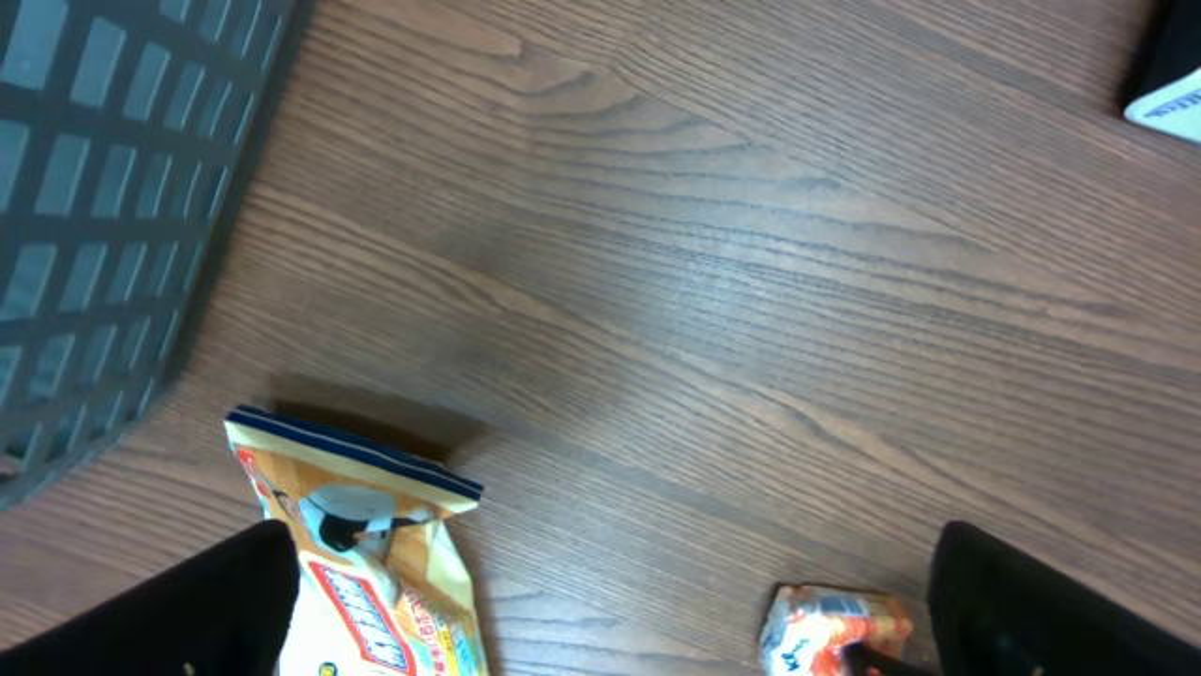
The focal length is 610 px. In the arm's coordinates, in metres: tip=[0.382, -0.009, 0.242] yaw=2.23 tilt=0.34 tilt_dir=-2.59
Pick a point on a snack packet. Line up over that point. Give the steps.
Snack packet: pixel (822, 618)
Spot straight below the gripper: (582, 348)
Error right in the picture ~ 0.136 m
Error up in the picture ~ -0.148 m
Picture right, in the arm's axes = (cos(yaw), sin(yaw)) = (cos(2.23), sin(2.23)) = (-0.612, 0.790)
Picture up, in the arm's axes = (-sin(yaw), cos(yaw)) = (-0.790, -0.612)
Move = error right * picture right + error up * picture up = 0.136 * (-0.612, 0.790) + (-0.148) * (-0.790, -0.612) = (0.034, 0.198) m
New position = tip + move = (0.382, -0.009) + (0.034, 0.198) = (0.416, 0.189) m
Length of the move = sqrt(0.034**2 + 0.198**2) = 0.201 m
Lined up to begin with (within 0.02 m)? 0.201 >= 0.02, so no
